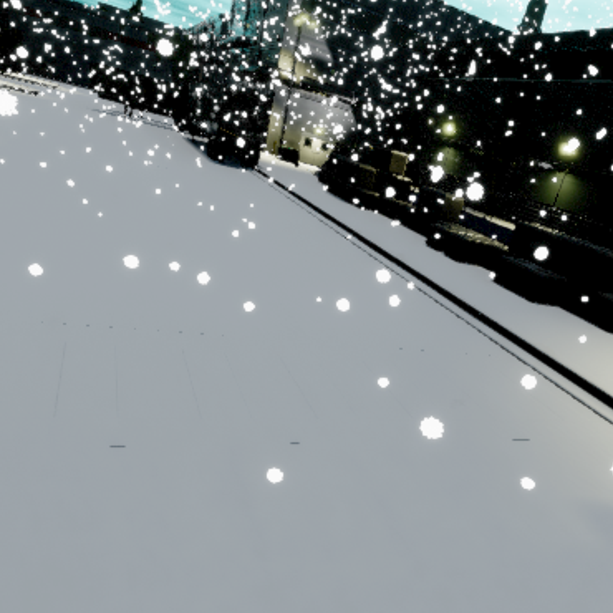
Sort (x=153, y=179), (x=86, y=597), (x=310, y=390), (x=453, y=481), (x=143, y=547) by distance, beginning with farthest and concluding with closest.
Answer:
(x=153, y=179) > (x=310, y=390) > (x=453, y=481) > (x=143, y=547) > (x=86, y=597)

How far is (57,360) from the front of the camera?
660 centimetres

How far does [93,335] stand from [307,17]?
132 feet

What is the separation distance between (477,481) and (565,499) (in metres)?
1.09

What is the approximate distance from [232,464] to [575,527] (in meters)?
3.72

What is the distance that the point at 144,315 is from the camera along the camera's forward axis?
8508 mm

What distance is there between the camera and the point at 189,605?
3.54m

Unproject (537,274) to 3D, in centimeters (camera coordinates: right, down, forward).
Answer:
(646, -85, 1444)

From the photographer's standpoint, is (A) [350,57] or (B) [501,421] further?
(A) [350,57]

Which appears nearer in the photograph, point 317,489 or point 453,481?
point 317,489

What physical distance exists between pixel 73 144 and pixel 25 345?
69.9 feet

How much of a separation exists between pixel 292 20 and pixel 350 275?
38.4m

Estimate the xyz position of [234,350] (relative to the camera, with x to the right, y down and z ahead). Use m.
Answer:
(-1.03, 0.69, 7.92)

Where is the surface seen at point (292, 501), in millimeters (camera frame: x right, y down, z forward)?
(-126, 1840, 4806)

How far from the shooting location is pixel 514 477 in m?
5.92

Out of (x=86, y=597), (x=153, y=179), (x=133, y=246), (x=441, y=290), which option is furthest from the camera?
(x=153, y=179)

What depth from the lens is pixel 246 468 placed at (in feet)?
17.0

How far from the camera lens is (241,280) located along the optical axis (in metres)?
11.4

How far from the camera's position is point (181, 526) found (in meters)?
4.28

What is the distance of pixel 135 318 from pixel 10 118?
2605 cm

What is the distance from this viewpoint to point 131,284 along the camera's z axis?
9764 millimetres

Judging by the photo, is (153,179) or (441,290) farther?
(153,179)

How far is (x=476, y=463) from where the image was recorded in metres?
6.10
